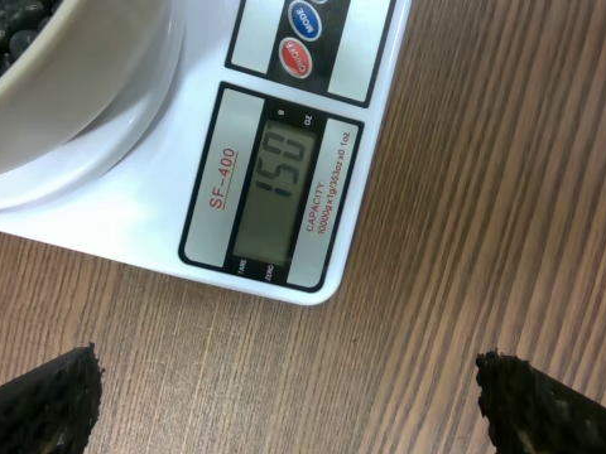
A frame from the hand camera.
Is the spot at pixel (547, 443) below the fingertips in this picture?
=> Yes.
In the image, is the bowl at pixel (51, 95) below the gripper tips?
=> No.
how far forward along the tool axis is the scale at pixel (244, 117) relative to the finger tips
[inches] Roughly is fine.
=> 3 inches in the pointing direction.
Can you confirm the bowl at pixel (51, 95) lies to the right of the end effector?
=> No
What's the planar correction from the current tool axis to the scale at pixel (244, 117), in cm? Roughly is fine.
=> Move the gripper 2 centimeters left and 4 centimeters up.
